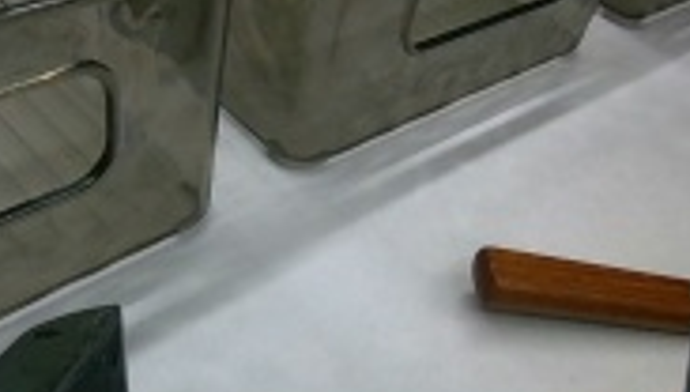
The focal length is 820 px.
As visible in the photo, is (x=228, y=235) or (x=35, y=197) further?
(x=228, y=235)

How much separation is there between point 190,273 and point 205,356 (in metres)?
0.03

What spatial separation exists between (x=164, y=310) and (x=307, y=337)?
0.04 metres

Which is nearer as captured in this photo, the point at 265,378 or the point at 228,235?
the point at 265,378

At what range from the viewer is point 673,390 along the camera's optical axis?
0.682ft

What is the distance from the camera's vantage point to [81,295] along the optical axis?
0.20 meters

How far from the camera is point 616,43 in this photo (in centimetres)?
34.0

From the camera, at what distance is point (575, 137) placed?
28.5cm

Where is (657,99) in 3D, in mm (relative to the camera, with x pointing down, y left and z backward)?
(-35, -118, -314)

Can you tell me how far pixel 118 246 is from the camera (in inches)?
7.83

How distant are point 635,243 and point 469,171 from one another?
5.5 cm

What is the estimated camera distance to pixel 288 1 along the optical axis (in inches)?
8.39

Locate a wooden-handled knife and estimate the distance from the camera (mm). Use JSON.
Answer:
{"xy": [620, 292], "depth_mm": 213}

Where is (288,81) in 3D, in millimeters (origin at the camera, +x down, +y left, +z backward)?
(-30, 15, -227)

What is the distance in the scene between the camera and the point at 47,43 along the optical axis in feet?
0.49

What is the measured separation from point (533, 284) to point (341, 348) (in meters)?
0.05

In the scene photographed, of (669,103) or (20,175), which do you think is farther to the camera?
(669,103)

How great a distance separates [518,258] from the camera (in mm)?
212
